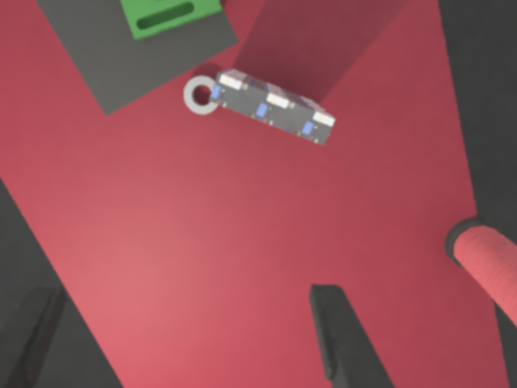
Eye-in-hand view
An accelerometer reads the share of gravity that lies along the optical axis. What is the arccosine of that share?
about 18 deg

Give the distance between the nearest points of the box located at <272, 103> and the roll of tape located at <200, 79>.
about 6 mm

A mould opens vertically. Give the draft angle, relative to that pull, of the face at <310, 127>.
about 90 deg

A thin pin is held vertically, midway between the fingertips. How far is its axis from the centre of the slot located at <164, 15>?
about 167 mm

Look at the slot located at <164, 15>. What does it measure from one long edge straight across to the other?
about 16 mm

